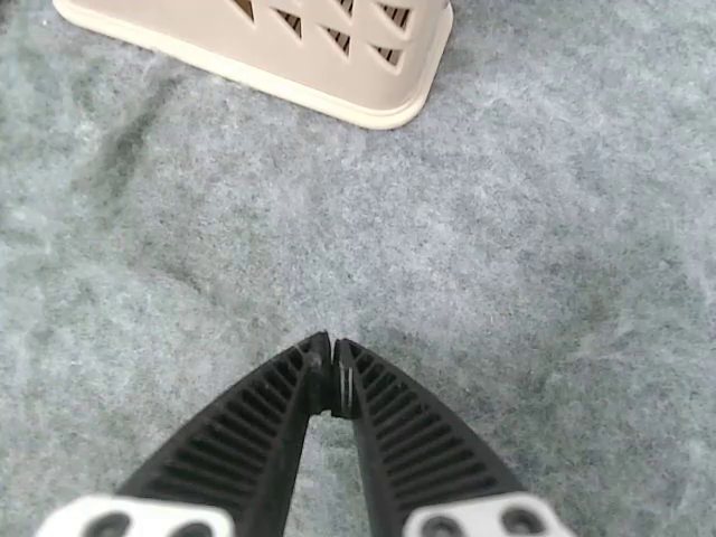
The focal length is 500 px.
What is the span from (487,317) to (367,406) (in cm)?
7.6

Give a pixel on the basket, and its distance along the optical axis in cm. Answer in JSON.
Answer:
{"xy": [281, 50], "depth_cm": 16.6}

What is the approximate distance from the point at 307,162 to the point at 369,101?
0.099 ft

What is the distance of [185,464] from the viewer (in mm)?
82

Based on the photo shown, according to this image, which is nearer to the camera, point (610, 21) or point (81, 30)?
point (81, 30)

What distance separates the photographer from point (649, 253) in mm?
177

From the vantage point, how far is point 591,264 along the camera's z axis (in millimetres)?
175

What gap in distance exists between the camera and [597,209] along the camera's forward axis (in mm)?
181

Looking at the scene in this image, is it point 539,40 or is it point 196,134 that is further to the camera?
point 539,40

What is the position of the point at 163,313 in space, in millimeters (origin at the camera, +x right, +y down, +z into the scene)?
(-63, 14, 156)

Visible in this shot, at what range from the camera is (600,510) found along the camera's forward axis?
15.0 centimetres

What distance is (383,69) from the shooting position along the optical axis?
0.159 m

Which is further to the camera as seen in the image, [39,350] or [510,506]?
[39,350]

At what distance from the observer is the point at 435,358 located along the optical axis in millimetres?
160

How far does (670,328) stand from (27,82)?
0.775 feet

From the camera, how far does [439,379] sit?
0.158 meters

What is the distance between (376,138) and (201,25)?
2.69 inches

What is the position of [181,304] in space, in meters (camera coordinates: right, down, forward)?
(-0.058, 0.011, 0.158)
